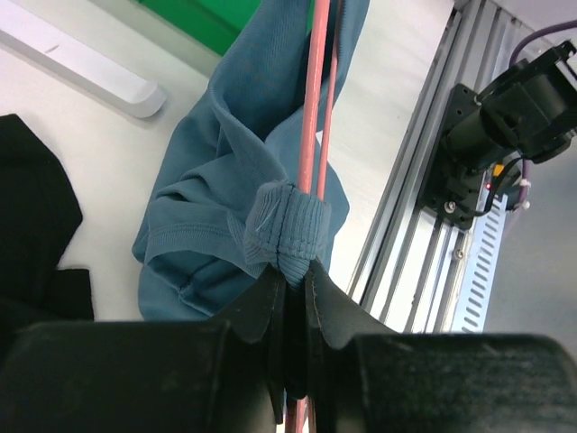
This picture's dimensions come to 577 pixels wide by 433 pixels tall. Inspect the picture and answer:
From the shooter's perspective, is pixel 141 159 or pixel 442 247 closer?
pixel 141 159

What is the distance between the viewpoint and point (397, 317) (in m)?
0.345

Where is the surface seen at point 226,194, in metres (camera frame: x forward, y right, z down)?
(0.241, -0.045, -0.015)

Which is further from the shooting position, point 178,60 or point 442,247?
point 442,247

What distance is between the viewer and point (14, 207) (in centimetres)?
25.9

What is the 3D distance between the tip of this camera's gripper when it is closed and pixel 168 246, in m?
0.116

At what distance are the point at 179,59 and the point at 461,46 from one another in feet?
1.298

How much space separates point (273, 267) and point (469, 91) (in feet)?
1.508

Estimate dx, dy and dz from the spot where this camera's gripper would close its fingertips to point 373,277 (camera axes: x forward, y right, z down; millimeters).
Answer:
(202, 80, 41)

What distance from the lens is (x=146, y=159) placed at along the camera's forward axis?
1.022 feet

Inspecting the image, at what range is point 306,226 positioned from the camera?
11.5cm

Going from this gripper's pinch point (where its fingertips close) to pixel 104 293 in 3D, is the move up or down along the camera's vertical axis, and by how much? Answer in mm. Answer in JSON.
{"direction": "down", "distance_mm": 40}

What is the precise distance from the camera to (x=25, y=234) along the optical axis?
25.6 centimetres

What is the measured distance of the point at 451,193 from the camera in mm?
398

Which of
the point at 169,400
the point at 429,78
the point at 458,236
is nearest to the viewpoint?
the point at 169,400

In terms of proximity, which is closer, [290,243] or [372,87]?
[290,243]

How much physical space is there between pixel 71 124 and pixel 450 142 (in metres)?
0.392

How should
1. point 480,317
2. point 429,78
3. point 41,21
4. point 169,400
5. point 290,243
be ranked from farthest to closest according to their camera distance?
point 429,78, point 480,317, point 41,21, point 290,243, point 169,400

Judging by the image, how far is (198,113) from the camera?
0.310 m

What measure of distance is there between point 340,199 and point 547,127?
190 millimetres

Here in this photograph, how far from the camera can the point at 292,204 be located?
4.50 inches

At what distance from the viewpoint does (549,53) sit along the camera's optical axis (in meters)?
0.289

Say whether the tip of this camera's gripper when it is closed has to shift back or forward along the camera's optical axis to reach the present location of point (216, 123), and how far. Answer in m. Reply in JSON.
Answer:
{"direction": "forward", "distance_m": 0.153}

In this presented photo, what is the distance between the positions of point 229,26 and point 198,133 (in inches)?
4.07

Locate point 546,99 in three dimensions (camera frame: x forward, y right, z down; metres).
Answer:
(0.296, 0.216, -0.100)

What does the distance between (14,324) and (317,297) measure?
0.772 ft

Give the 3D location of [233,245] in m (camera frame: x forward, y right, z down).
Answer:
(0.221, -0.037, 0.018)
